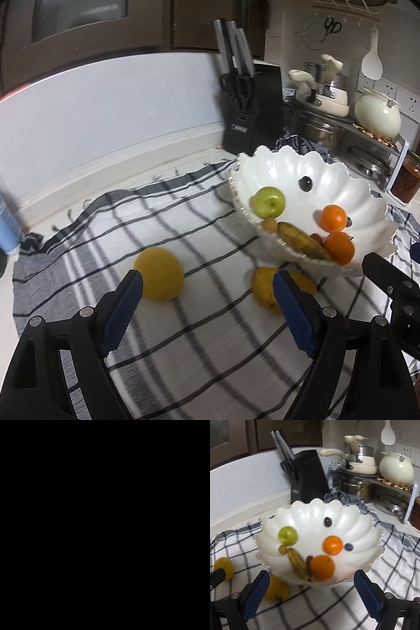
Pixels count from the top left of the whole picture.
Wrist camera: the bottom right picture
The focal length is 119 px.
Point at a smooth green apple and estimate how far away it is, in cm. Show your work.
Location: (288, 535)
Endpoints: (283, 527), (292, 545)
Size in the image = sqrt((292 - 283)**2 + (545 - 527)**2) = 20 px
Real size ~ 4.9 cm
Distance = focal length * real size / size in the image = 119 * 4.9 / 20 = 29.2 cm
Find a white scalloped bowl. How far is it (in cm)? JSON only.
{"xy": [348, 519], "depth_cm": 33.3}
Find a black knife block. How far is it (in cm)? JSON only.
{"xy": [308, 476], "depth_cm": 39.5}
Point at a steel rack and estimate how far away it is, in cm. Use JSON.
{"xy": [373, 479], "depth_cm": 38.8}
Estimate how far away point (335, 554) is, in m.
0.257
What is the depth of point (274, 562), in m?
0.229
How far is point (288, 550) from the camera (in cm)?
25.8
